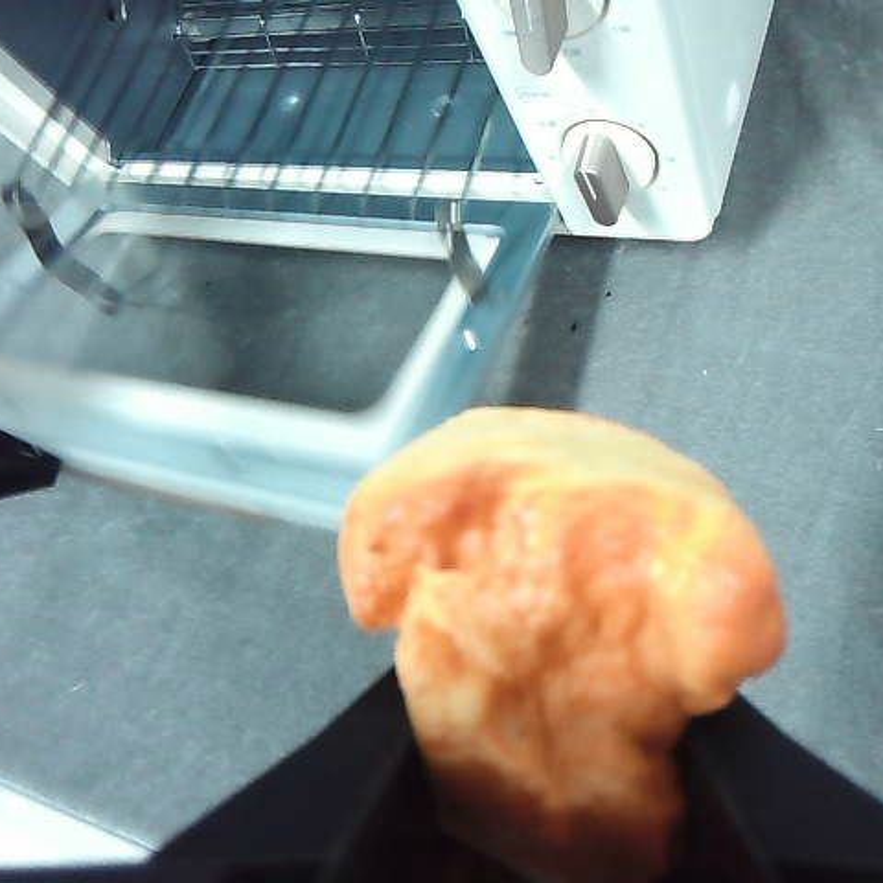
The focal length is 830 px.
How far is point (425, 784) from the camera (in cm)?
9.0
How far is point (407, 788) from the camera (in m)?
0.085
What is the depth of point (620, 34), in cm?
24.5
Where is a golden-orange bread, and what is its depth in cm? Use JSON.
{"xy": [573, 580], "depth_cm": 8.0}
